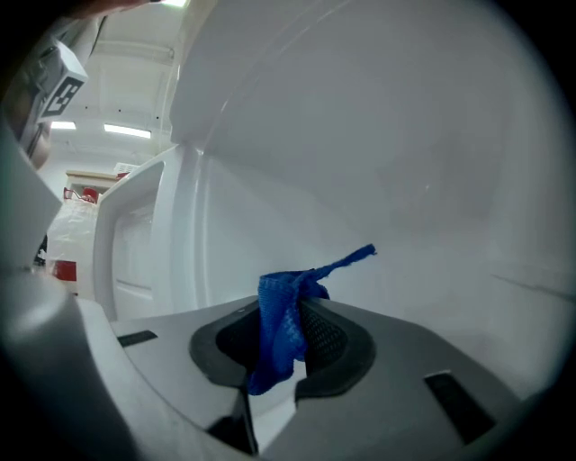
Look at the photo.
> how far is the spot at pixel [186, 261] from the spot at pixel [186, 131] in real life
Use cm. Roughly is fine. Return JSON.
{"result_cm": 13}
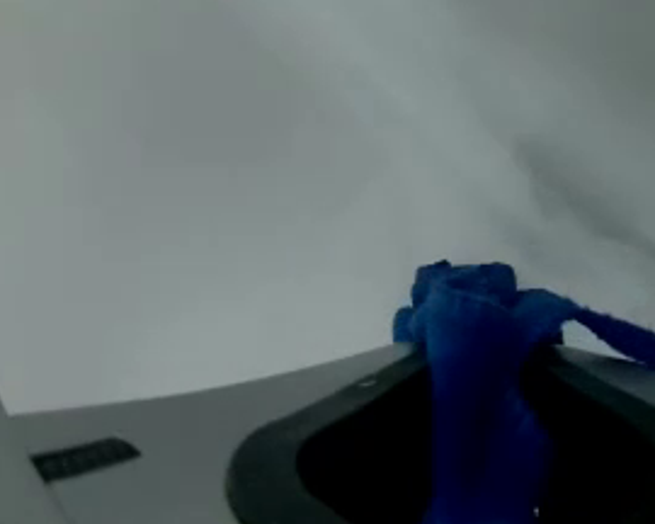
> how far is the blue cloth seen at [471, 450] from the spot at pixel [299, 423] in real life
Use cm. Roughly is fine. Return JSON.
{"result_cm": 5}
